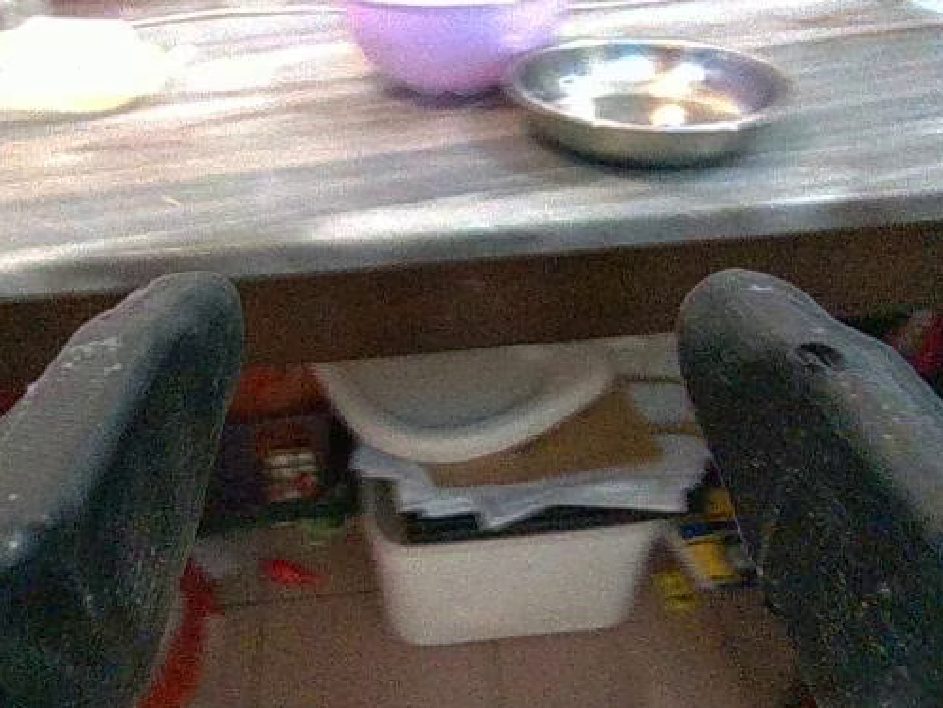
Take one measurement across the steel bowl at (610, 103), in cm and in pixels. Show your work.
True size ≈ 12.2 cm
Opposite edges: (519, 103), (779, 103)
Size in pixels = 779 - 519 = 260 px
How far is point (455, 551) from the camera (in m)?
0.77
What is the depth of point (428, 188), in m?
0.35
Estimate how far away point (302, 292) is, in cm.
32.3
